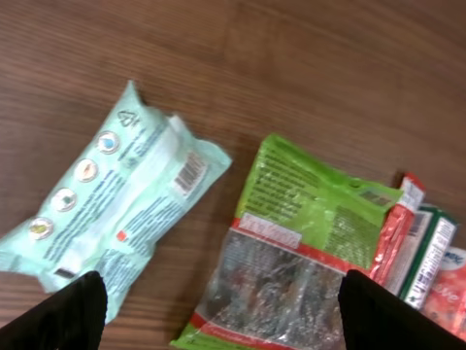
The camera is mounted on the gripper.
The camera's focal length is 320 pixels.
If a waterline drawn on the image rose steadily from its bottom edge, which of the green packet @ x=303, y=236 or the pale mint packet @ x=145, y=169 would it reach last?
The pale mint packet
Which is nearer the left edge of the frame, the pale mint packet @ x=145, y=169 or the green packet @ x=303, y=236?
The pale mint packet
If one arm comes in from the left edge of the photo and another from the right, which arm is nearer to the green packet @ x=303, y=236, right or left?
Right
When adding a border on one side to centre the pale mint packet @ x=145, y=169, which side gets the border, right or left?
Left
